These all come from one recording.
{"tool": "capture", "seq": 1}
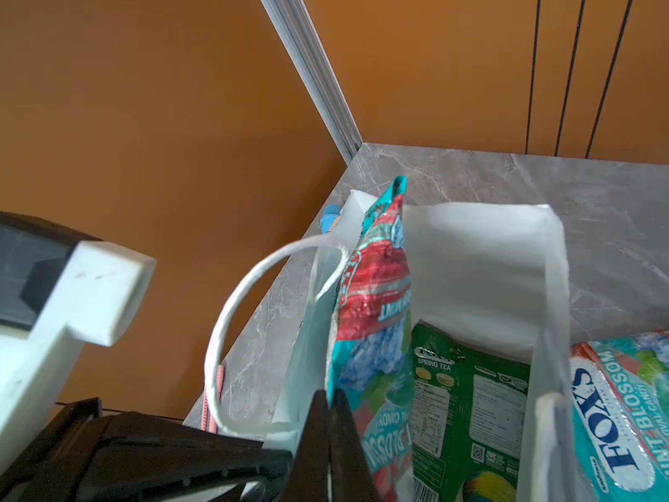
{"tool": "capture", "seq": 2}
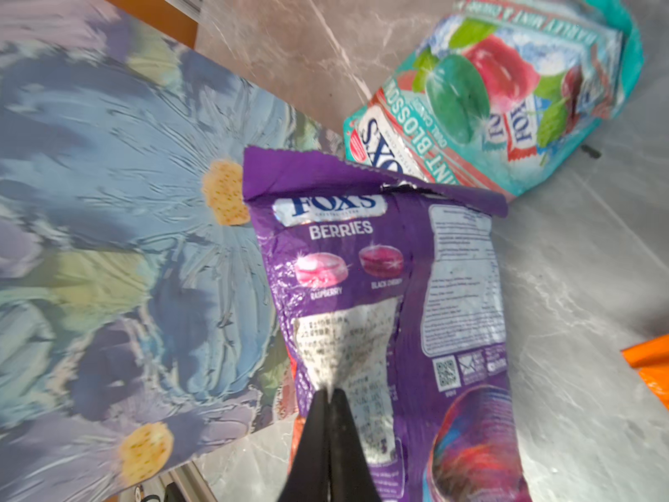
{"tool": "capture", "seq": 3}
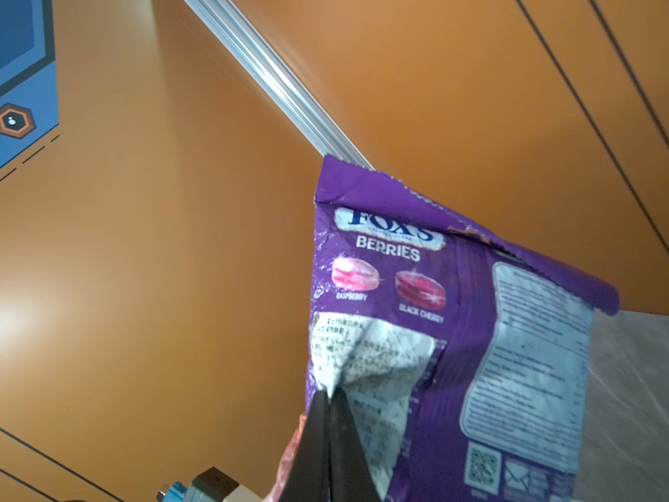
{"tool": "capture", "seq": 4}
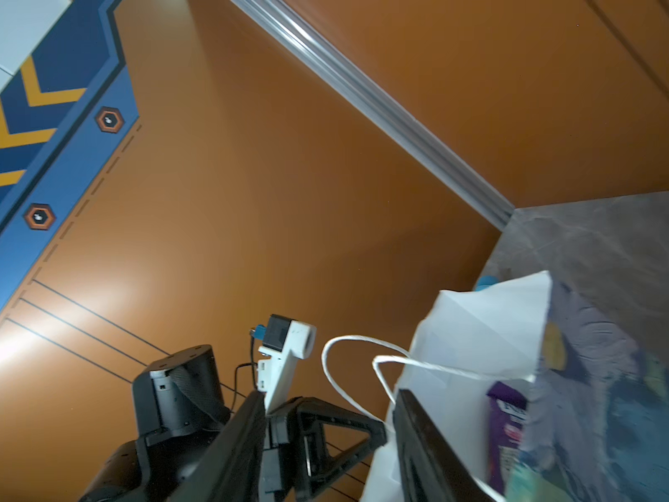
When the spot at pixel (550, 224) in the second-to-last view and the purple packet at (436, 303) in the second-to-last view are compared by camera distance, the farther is the spot at pixel (550, 224) in the second-to-last view.
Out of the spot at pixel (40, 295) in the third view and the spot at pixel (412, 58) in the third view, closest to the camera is the spot at pixel (412, 58) in the third view.
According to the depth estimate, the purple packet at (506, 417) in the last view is 295 millimeters from the camera.
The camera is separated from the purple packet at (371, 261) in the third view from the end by 92 millimeters.
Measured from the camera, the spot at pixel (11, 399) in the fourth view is 489 millimeters away.
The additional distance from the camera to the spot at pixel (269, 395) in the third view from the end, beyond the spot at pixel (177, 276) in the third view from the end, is 38 millimeters.
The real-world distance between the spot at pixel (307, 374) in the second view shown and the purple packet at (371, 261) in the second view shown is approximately 38 millimeters.
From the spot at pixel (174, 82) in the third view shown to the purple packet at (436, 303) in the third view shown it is 552 millimeters.
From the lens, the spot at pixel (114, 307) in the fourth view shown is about 521 millimeters away.
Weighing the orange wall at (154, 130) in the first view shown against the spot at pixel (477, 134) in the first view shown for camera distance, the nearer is the orange wall at (154, 130) in the first view shown.
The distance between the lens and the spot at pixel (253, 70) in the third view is 506 millimeters.
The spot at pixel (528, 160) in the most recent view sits 525 millimeters from the camera.
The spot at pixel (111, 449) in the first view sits 106 millimeters from the camera.
